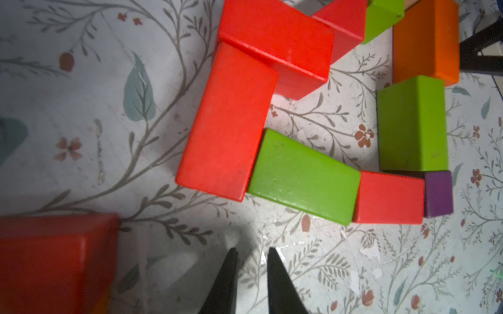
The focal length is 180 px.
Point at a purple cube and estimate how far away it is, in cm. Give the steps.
Pixel: (438, 193)
Endpoints: (436, 171), (439, 215)
Span in the image = sqrt((439 - 436)^2 + (215 - 171)^2) = 44 px
Real span ≈ 2.9 cm
Distance = focal length * real span / span in the image = 180 * 2.9 / 44 = 11.9 cm
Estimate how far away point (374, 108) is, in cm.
14.4
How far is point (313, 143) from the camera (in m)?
0.12
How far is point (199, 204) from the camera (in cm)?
9.7
